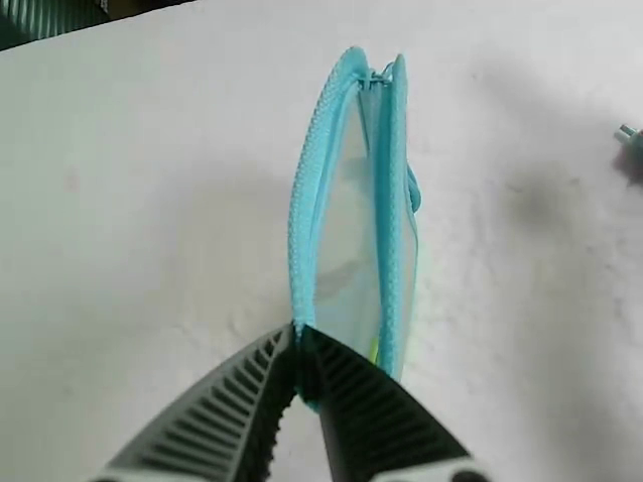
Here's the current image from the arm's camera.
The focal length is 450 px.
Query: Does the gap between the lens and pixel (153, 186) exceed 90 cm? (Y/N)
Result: N
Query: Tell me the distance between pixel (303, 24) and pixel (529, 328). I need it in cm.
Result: approx. 30.0 cm
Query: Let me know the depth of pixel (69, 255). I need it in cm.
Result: approx. 36.2 cm
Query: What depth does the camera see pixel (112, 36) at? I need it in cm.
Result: approx. 40.8 cm
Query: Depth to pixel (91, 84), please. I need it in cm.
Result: approx. 39.9 cm
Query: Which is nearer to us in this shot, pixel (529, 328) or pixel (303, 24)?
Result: pixel (529, 328)
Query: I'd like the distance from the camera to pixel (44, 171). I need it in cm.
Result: approx. 38.4 cm
